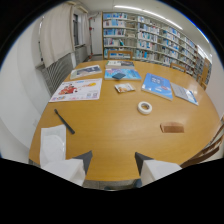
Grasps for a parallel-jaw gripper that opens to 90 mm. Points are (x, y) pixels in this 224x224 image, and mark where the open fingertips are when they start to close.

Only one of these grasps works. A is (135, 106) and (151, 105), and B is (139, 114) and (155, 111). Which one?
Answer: A

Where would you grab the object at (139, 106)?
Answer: [[136, 105], [153, 111]]

